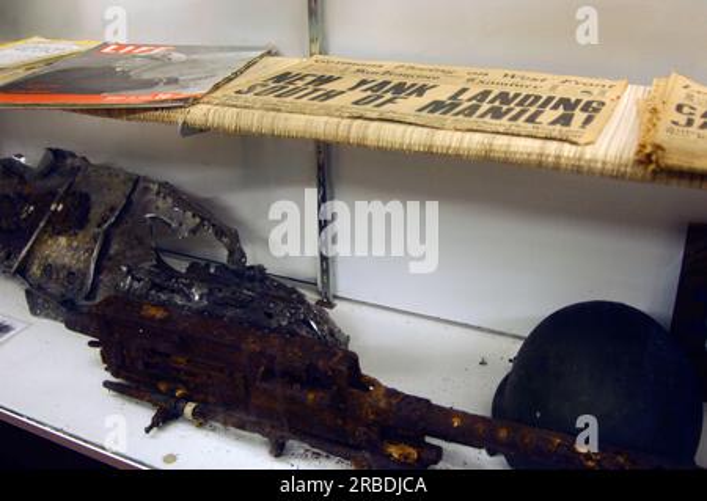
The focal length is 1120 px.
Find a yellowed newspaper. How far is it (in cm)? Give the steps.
Location: (434, 98)
Endpoints: (205, 98), (613, 107)
Size in the image = √((613 − 205)² + (107 − 98)²) = 408 px
Physical size ≈ 44.0 cm
Depth = focal length × physical size ÷ size in the image = 1120 × 44.0 ÷ 408 = 120.8 cm
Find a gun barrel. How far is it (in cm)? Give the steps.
Location: (533, 442)
Endpoints: (426, 420), (693, 467)
Size in the image = √((693 − 426)² + (467 − 420)²) = 271 px
Physical size ≈ 28.6 cm
Depth = focal length × physical size ÷ size in the image = 1120 × 28.6 ÷ 271 = 118.2 cm
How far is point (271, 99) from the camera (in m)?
1.228
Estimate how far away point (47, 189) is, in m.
1.664
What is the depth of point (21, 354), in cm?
150.9
